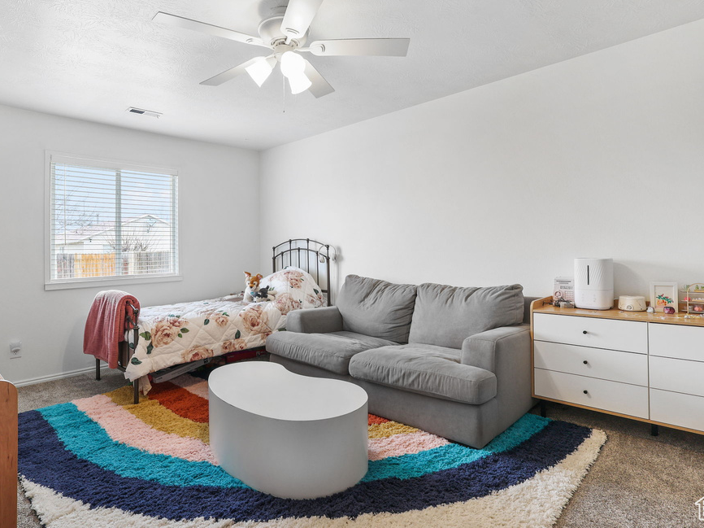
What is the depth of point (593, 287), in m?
2.684
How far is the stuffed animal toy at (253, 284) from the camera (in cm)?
435.5
